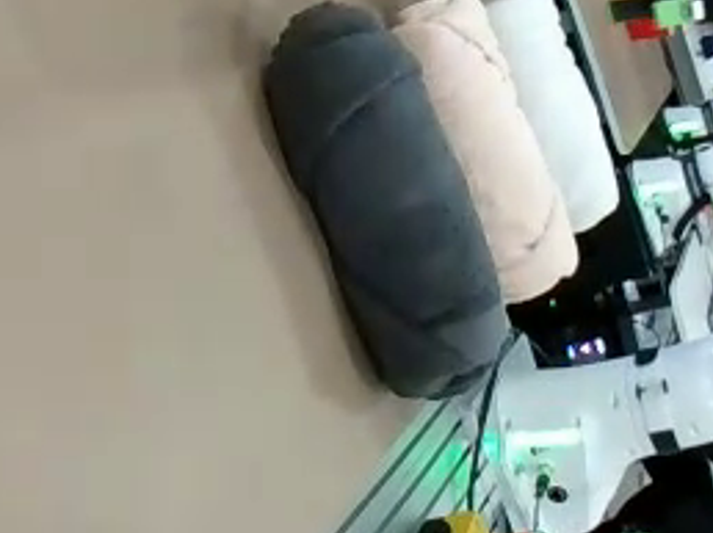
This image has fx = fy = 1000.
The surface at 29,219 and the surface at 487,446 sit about 74.4 centimetres from each other.
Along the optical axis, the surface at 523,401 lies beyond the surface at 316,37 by 58.1 centimetres.
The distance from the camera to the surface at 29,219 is 33.9 centimetres.
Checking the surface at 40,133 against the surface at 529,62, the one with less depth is the surface at 40,133.
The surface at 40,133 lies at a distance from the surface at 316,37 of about 17.4 centimetres.
